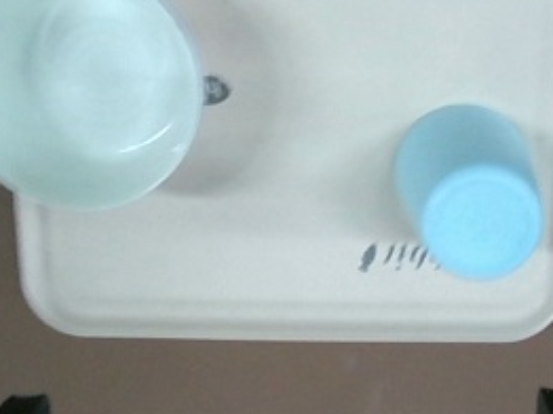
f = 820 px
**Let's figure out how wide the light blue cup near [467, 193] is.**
About 0.060 m.

